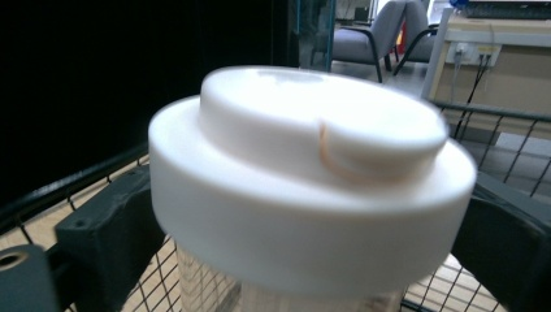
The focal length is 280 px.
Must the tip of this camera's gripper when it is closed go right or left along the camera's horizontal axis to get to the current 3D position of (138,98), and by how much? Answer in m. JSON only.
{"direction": "left", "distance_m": 0.546}

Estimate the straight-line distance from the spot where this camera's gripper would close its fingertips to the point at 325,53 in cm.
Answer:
176.3

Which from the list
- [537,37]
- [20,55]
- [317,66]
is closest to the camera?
[20,55]

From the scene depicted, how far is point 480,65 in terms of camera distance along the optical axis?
3.624ft

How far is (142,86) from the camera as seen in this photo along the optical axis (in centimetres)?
111.1

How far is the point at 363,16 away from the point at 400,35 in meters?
1.30

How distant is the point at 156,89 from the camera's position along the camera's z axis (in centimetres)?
116.9

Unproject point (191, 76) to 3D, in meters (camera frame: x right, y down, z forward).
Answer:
(-0.388, -0.371, 1.313)

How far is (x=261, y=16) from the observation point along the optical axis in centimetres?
110.5

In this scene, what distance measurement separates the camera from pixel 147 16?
1.06 m

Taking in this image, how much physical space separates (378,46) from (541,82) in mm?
1984

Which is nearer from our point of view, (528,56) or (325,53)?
(528,56)

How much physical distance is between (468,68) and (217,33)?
105.3 centimetres

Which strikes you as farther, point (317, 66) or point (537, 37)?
point (317, 66)

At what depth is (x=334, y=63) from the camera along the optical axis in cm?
339.3

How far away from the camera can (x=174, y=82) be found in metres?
1.24

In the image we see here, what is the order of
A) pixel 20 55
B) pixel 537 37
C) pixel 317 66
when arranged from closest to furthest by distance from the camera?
1. pixel 20 55
2. pixel 537 37
3. pixel 317 66

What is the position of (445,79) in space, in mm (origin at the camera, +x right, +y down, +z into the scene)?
(722, -322, 1190)

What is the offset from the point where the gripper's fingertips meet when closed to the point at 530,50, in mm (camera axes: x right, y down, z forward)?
(926, -393, 915)

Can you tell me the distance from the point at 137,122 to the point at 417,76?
9.677 ft

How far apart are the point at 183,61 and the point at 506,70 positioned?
1.32 metres

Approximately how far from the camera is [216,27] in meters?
1.23

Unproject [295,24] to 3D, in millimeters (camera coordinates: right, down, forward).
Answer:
(89, -564, 1206)

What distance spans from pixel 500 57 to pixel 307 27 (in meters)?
0.84

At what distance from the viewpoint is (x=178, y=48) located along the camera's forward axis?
122.0 centimetres

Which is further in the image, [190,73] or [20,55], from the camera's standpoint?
[190,73]
